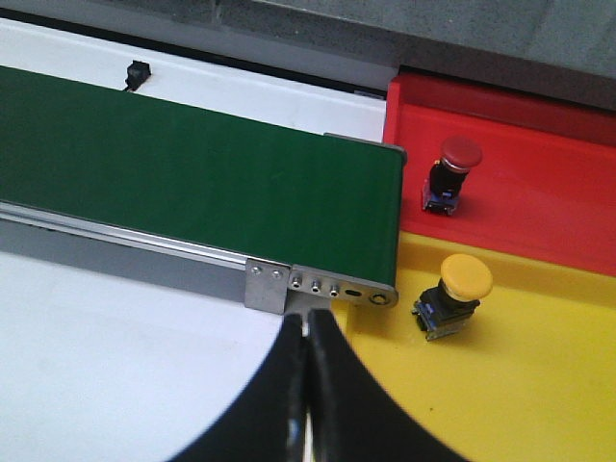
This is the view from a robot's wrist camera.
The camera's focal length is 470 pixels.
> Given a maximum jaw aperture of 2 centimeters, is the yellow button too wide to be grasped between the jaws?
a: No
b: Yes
b: Yes
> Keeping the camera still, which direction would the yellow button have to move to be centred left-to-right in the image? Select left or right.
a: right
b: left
b: left
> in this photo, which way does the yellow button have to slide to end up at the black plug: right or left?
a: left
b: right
a: left
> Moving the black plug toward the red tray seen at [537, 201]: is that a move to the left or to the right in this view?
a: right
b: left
a: right
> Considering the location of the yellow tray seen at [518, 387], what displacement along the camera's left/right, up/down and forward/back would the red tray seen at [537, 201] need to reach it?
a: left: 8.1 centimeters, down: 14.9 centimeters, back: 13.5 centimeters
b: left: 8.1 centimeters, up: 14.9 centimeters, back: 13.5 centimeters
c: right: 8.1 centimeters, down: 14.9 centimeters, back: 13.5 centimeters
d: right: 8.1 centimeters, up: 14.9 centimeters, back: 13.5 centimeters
a: left: 8.1 centimeters, down: 14.9 centimeters, back: 13.5 centimeters
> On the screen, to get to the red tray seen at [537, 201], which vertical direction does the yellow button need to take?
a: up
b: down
a: up
